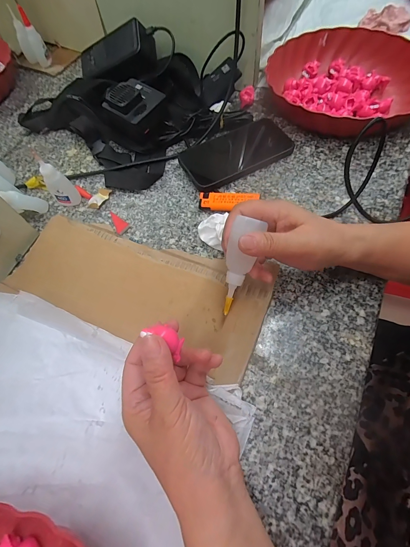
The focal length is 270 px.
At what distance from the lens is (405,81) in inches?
17.38

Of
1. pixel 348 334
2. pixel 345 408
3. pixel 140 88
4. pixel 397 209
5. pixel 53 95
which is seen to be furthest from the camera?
pixel 53 95

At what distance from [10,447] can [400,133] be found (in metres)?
0.624

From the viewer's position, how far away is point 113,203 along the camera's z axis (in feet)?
1.286

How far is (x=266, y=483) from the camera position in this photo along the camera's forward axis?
0.233 m

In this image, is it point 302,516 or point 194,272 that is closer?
point 302,516

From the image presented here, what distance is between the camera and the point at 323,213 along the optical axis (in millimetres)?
358

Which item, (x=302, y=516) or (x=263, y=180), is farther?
(x=263, y=180)

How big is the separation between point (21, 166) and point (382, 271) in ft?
1.777

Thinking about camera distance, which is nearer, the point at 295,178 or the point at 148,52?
the point at 295,178

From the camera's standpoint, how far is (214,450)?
183mm

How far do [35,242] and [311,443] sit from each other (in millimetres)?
391

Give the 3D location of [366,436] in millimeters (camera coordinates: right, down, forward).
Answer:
(193, 195, 325)

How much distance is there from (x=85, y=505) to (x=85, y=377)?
3.94 inches

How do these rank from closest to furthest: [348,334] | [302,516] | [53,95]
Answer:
1. [302,516]
2. [348,334]
3. [53,95]

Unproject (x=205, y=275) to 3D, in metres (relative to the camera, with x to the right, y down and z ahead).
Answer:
(0.001, 0.003, 0.317)

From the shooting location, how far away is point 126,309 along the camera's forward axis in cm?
30.0

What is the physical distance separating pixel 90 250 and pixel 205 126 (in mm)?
261

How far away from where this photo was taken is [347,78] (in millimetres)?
431

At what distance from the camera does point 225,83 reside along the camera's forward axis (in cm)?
41.8

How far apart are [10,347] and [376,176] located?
498 mm

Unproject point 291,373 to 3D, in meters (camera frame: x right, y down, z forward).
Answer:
(0.087, 0.100, 0.271)

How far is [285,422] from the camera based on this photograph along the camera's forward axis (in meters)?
0.252
